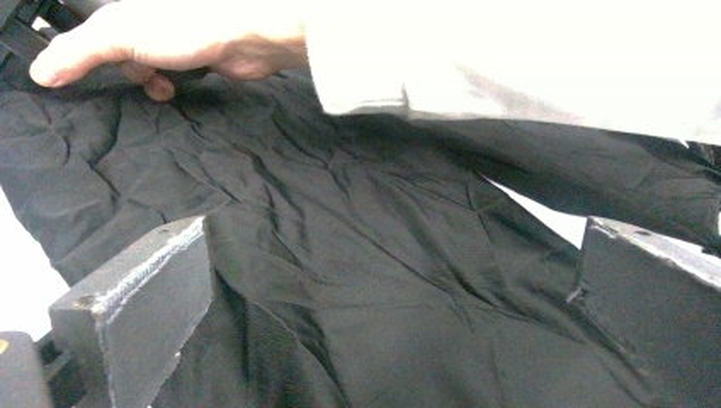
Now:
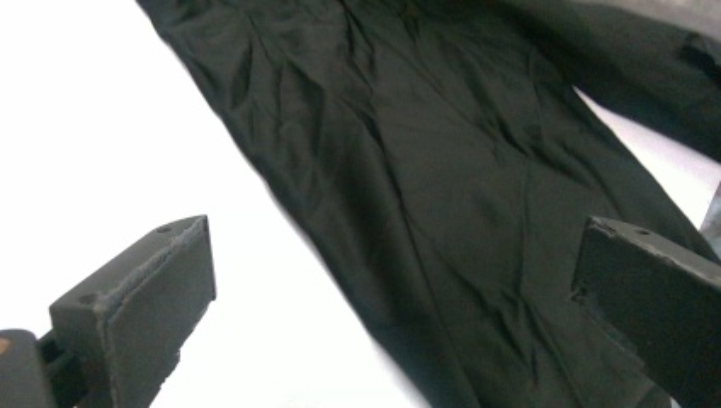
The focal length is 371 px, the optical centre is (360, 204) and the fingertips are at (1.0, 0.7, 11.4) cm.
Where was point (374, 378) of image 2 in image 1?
out of view
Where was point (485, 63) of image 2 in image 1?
[424, 202]
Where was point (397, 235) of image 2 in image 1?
out of view
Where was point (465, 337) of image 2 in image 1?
out of view
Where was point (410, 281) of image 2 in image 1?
out of view
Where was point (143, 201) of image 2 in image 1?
out of view
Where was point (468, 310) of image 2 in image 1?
out of view
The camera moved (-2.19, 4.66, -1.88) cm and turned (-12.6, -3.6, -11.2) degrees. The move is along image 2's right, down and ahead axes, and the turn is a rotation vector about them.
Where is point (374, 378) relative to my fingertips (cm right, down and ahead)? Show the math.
Match in image 1: out of view, so can't triangulate
Estimated depth ≈ 12.2 cm
Right of the camera = (x - centre x) × depth / focal length = (374 - 360) × 12.2 / 371 = 0.5 cm
Down from the camera = (y - centre y) × depth / focal length = (378 - 204) × 12.2 / 371 = 5.7 cm
From the fingertips = (right, down, depth) - fingertips = (0.5, 5.7, 12.2) - (1.0, 0.7, 11.4) = (-0.5, 5.0, 0.8) cm
Between the fingers? no
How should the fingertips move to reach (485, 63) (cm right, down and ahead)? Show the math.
Match in image 1: (424, 202)
Lens distortion: small
With the camera's turn undone = (424, 202) rotated by (12.6, 3.6, 11.2) degrees = (457, 134)
Shift in y = 134 - 63 = 71 px
Pixels from centre = 134 - 204 = -70 px
Depth = (focal length × move down - pixels from centre × move ahead) / shift = (371 × 4.66 - (-70) × (-1.88)) / 71 = (1728.86 - 131.6) / 71 = 1597.26 / 71 = 22.5 cm
Right of the camera = (x - centre x) × depth / focal length = (485 - 360) × 22.5 / 371 = 7.6 cm
Down from the camera = (y - centre y) × depth / focal length = (63 - 204) × 22.5 / 371 = -8.6 cm
From the fingertips = (right, down, depth) - fingertips = (7.6, -8.6, 22.5) - (1.0, 0.7, 11.4) = (6.6, -9.3, 11.1) cm
Between the fingers? no
